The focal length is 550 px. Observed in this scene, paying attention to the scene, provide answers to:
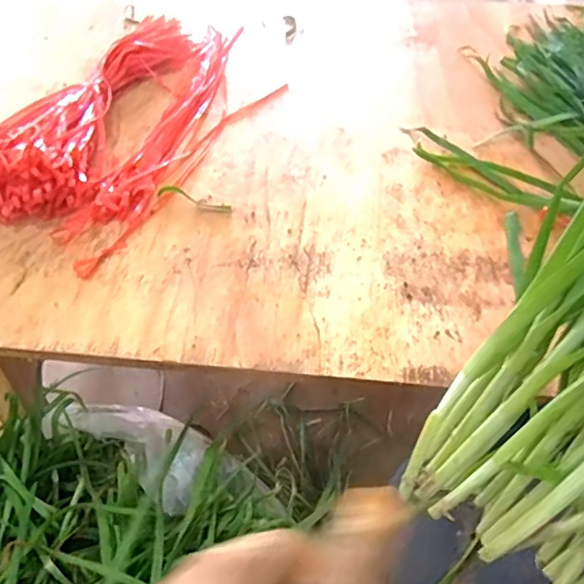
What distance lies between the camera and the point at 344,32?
715 mm

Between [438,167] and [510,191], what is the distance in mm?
67

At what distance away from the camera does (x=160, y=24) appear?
0.646m

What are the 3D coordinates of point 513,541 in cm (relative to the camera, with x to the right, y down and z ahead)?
(7.8, 8.8, 18.9)

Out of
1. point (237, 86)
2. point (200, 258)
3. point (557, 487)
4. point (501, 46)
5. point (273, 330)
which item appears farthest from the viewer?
point (501, 46)

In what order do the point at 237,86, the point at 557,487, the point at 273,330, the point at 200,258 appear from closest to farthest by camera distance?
the point at 557,487, the point at 273,330, the point at 200,258, the point at 237,86

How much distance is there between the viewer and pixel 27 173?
1.484 ft

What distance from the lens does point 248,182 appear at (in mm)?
515

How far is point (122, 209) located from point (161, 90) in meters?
0.205

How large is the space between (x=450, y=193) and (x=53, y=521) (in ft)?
1.446

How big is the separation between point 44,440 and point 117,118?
331 mm

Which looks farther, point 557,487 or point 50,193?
point 50,193

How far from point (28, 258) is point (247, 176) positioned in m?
0.207

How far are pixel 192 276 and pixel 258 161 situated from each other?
0.161 m

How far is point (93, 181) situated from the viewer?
492mm

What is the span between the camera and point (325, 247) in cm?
45.8

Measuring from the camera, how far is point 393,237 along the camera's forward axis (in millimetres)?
467

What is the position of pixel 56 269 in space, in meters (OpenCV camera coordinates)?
(-0.190, -0.018, 0.433)

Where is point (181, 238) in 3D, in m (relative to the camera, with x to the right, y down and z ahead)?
(-0.093, -0.044, 0.460)

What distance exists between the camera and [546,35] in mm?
697

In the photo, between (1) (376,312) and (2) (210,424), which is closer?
(1) (376,312)

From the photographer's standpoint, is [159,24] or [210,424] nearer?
[159,24]

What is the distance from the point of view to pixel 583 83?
0.585 metres
